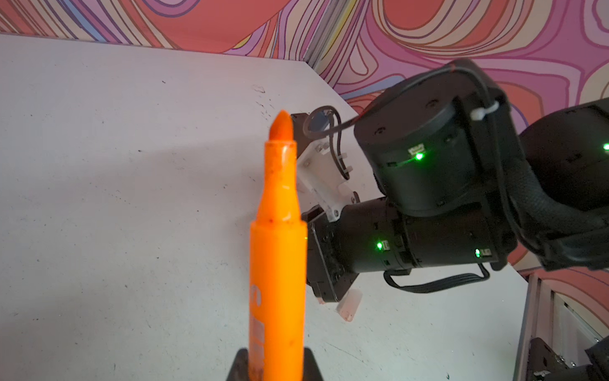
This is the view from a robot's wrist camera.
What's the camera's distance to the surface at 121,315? 7.9 in.
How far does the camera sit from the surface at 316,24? Approximately 30.5 in.
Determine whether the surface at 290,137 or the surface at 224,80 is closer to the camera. It's the surface at 290,137.
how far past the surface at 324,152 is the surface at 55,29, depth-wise Approximately 5.1 in.
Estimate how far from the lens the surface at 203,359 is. It's roughly 8.3 in from the lens.
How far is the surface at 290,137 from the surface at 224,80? Close to 20.3 in.
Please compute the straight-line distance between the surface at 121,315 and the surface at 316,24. Looks like 30.8 in.
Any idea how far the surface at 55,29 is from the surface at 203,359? Approximately 19.2 in.
